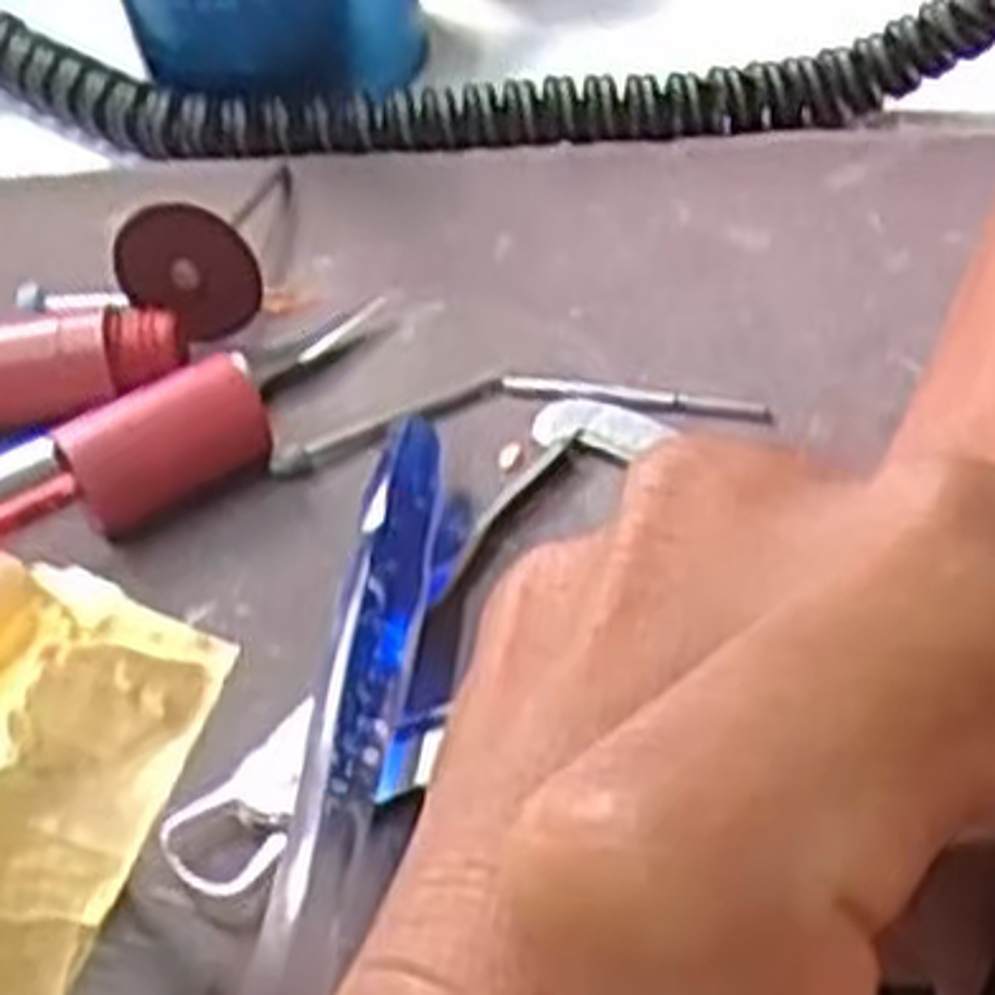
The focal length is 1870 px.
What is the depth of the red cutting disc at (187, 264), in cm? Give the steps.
Endpoints: (112, 273), (262, 273)
Physical size ≈ 2.5 cm
Size in the image = 262 - 112 = 150 px
Distance from the camera = focal length · physical size / size in the image = 1870 · 2.5 / 150 = 31.2 cm
